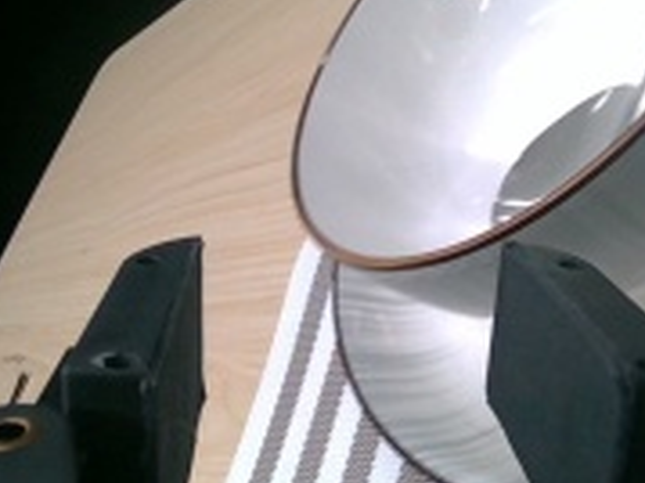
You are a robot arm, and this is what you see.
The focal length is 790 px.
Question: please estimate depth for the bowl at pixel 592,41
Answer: 19.5 centimetres

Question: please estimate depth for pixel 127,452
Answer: 7.2 centimetres

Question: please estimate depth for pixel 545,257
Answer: 9.2 centimetres

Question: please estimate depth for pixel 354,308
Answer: 22.1 centimetres

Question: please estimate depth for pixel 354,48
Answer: 20.6 centimetres

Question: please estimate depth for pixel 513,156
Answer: 20.7 centimetres

